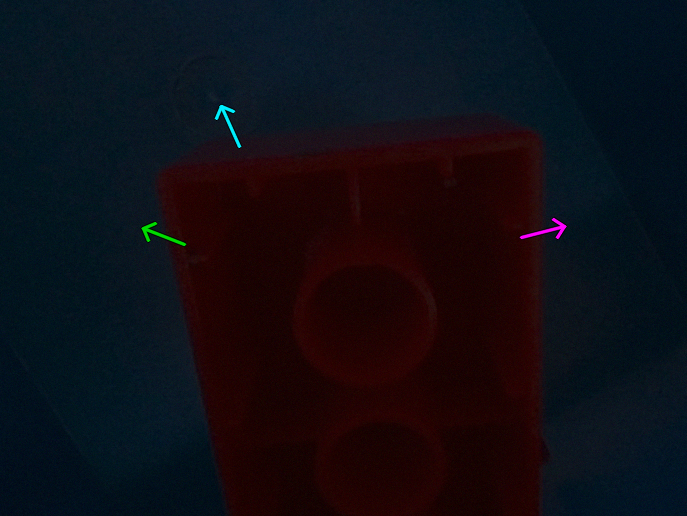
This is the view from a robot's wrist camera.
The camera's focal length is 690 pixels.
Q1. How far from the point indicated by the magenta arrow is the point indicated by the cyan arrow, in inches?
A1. 2.9

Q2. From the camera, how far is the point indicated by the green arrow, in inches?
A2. 5.7

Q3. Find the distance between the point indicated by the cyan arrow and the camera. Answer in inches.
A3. 5.6

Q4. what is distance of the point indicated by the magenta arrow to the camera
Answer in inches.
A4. 5.5

